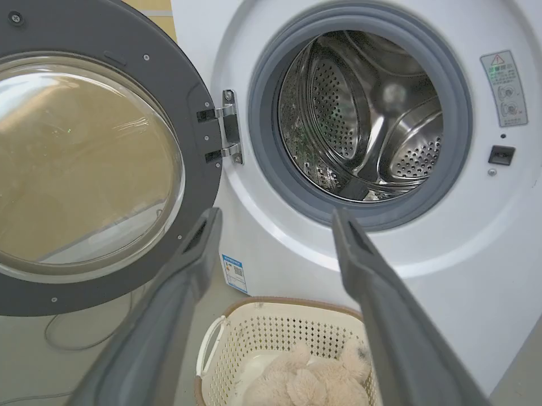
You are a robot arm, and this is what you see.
Q1. What's the range from the camera to the washing machine door near (196, 85)?
A1. 44.4 centimetres

Q2. Please tell me the depth of the cream perforated laundry basket near (273, 339) as seen from the camera.
A2. 60.7 centimetres

Q3. Is the camera more than 20 centimetres away from the white washing machine near (476, 248)?
A3. yes

